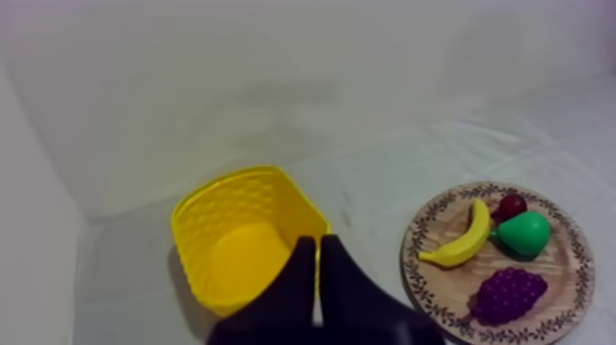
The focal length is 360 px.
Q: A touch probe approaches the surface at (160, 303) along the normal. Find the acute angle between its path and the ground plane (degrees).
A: 90
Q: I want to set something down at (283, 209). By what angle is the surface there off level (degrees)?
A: 77
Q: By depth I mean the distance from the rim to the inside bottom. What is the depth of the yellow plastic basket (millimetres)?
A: 109
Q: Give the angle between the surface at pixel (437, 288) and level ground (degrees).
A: 9
